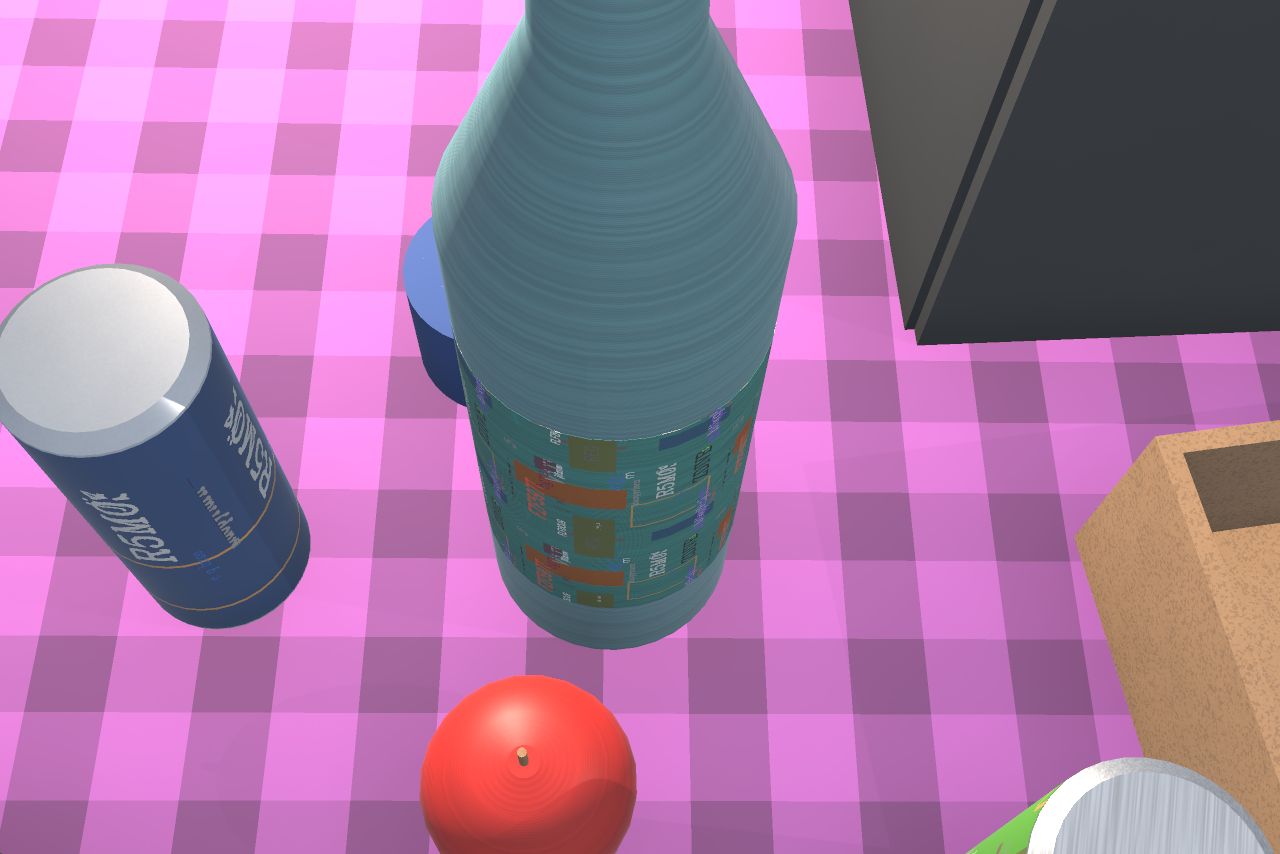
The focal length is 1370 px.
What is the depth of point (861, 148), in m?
0.525
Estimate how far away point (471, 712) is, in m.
0.373
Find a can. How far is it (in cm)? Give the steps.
Location: (153, 441)
Edge pixels: (80, 513), (236, 378)
Apparent size = sqrt((236 - 80)^2 + (513 - 378)^2) = 206 px
Real size ≈ 5.3 cm
Depth = focal length * real size / apparent size = 1370 * 5.3 / 206 = 35.2 cm
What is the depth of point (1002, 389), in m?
0.479
